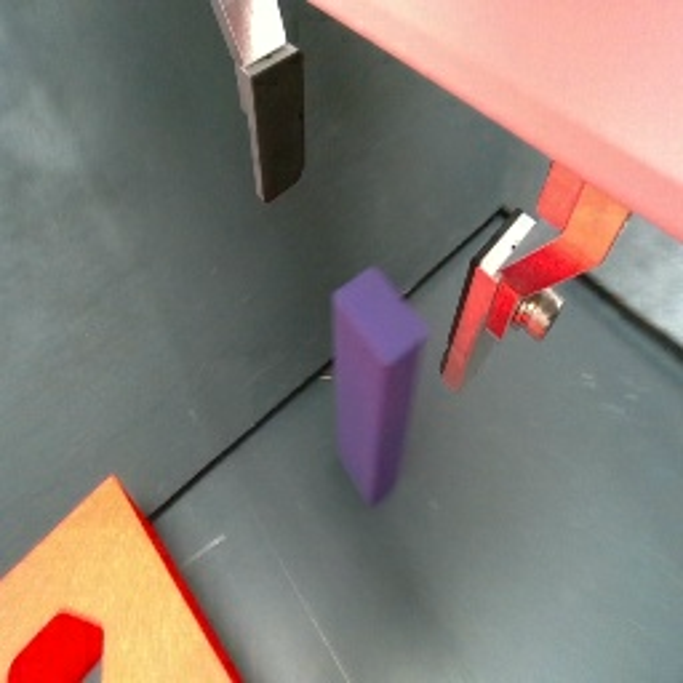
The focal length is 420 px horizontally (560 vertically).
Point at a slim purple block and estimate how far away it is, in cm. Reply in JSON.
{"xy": [380, 340], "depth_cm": 15.0}
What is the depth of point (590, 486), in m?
0.23
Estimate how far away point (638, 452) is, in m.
0.24
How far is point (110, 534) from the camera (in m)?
0.17
